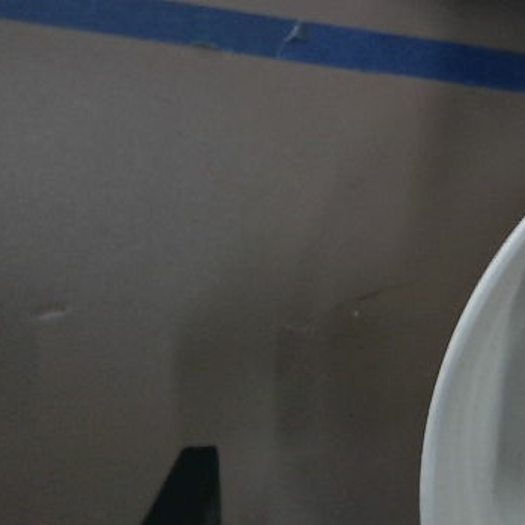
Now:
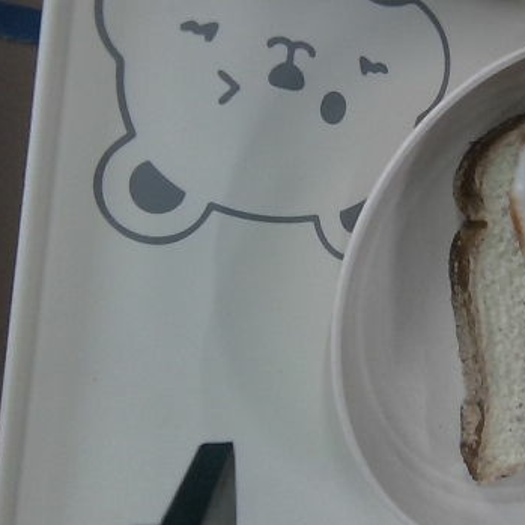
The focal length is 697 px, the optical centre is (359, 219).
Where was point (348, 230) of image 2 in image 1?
out of view
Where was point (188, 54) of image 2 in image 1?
out of view
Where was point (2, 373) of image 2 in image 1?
out of view
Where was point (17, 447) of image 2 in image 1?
out of view
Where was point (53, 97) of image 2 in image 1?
out of view
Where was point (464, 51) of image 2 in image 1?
out of view
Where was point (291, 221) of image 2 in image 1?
out of view
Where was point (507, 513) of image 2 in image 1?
out of view
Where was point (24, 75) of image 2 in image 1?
out of view
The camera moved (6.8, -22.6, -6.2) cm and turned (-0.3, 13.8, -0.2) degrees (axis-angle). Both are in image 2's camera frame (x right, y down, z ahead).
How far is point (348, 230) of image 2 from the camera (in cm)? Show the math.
Same point in image 1: out of view, so can't triangulate
Estimated depth ~ 24.1 cm
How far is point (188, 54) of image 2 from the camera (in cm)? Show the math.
Same point in image 1: out of view, so can't triangulate
Estimated depth ~ 20.9 cm
